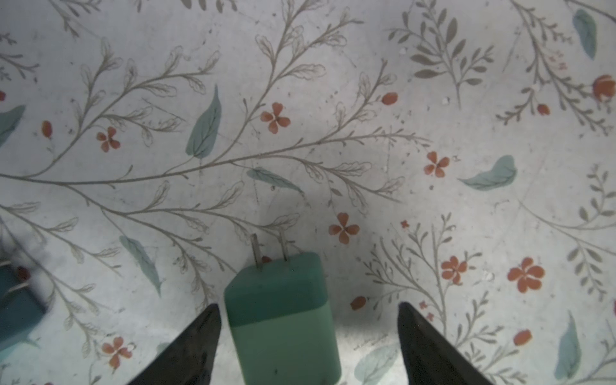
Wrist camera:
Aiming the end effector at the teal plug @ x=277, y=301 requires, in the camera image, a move up.
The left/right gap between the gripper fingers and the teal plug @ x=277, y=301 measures 1.2 centimetres to the left.
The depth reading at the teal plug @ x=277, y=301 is 8.4 centimetres.
